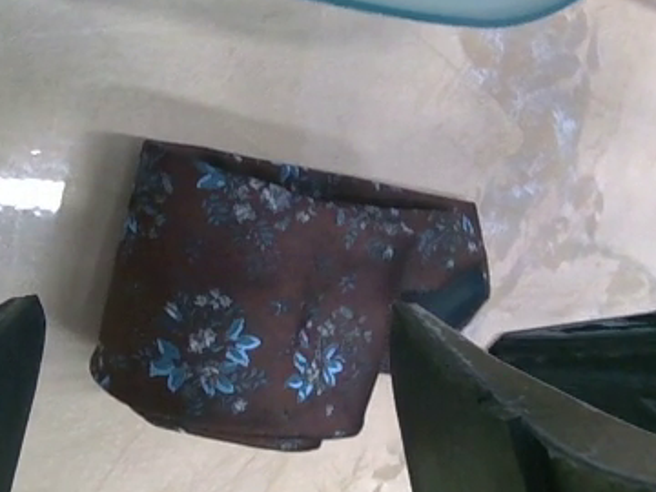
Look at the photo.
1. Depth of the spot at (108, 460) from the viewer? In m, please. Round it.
0.24
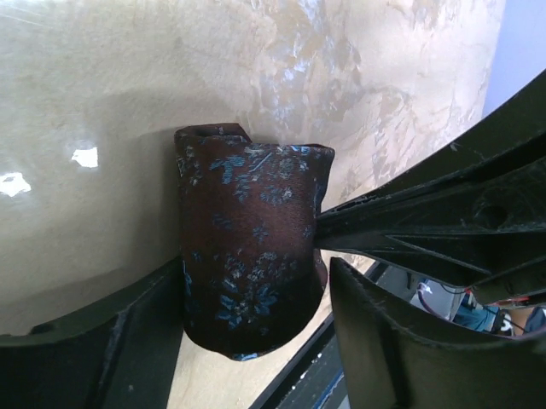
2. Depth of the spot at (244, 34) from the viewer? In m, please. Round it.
0.14
